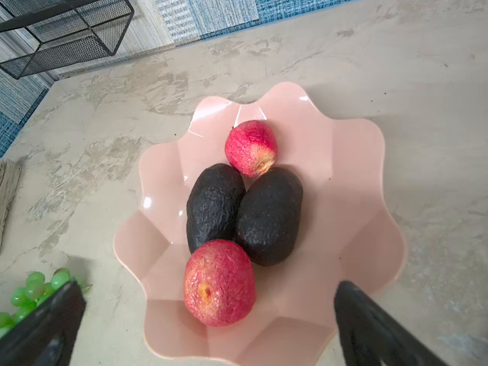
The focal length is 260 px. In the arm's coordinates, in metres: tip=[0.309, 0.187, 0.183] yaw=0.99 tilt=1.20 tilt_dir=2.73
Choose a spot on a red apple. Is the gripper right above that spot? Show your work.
Red apple: at (218, 272)
Going straight down, the gripper lands at: (275, 338)
Error right in the picture ≈ -0.029 m
Error up in the picture ≈ 0.036 m
Picture right, in the arm's axes = (cos(yaw), sin(yaw)) = (cos(0.99), sin(0.99)) = (0.549, 0.836)
Picture up, in the arm's axes = (-sin(yaw), cos(yaw)) = (-0.836, 0.549)
Move = error right × picture right + error up × picture up = -0.029 × (0.549, 0.836) + 0.036 × (-0.836, 0.549) = (-0.046, -0.004) m
Target = tip + move = (0.309, 0.187) + (-0.046, -0.004) = (0.263, 0.183) m
Length of the move = √((-0.046)² + (-0.004)²) = 0.046 m
Lined up (within 0.02 m)? 0.046 ≥ 0.02, so no
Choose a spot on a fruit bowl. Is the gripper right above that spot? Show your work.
Fruit bowl: at (351, 245)
Going straight down, the gripper lands at: (275, 338)
Error right in the picture ≈ 0.068 m
Error up in the picture ≈ 0.054 m
Picture right, in the arm's axes = (cos(yaw), sin(yaw)) = (cos(0.99), sin(0.99)) = (0.549, 0.836)
Picture up, in the arm's axes = (-sin(yaw), cos(yaw)) = (-0.836, 0.549)
Move = error right × picture right + error up × picture up = 0.068 × (0.549, 0.836) + 0.054 × (-0.836, 0.549) = (-0.008, 0.086) m
Target = tip + move = (0.309, 0.187) + (-0.008, 0.086) = (0.301, 0.273) m
Length of the move = √((-0.008)² + 0.086²) = 0.086 m
Lined up (within 0.02 m)? 0.086 ≥ 0.02, so no
